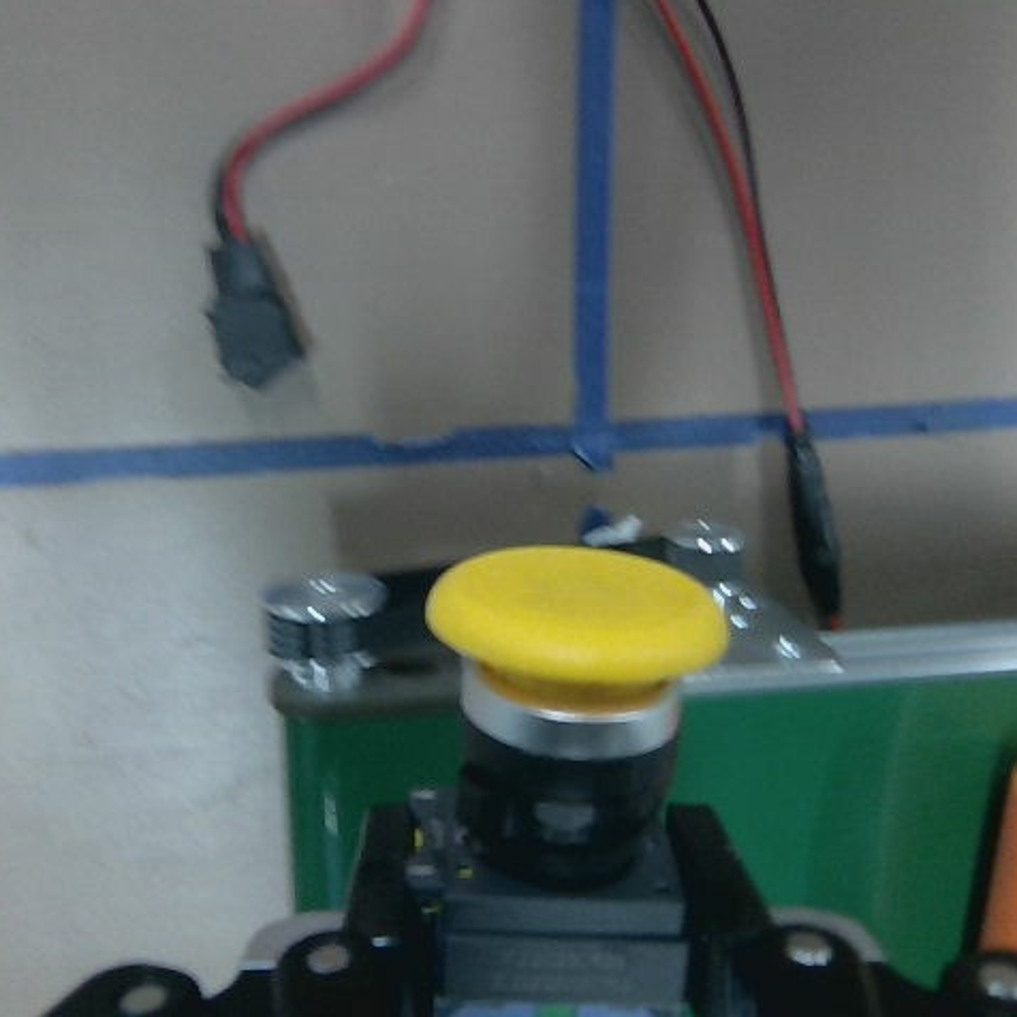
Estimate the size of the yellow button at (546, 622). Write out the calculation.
Actual size ≈ 3.8 cm
Endpoints: (428, 622), (725, 622)
Size in the image = 725 − 428 = 297 px
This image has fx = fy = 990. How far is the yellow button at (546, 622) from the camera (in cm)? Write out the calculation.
Depth = focal length × actual size ÷ size in the image = 990 × 3.8 ÷ 297 = 12.7 cm
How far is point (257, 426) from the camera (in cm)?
25.8
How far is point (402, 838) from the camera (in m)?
0.14
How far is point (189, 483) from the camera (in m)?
0.26
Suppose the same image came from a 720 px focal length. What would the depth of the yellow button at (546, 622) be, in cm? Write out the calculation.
Depth = focal length × actual size ÷ size in the image = 720 × 3.8 ÷ 297 = 9.2 cm
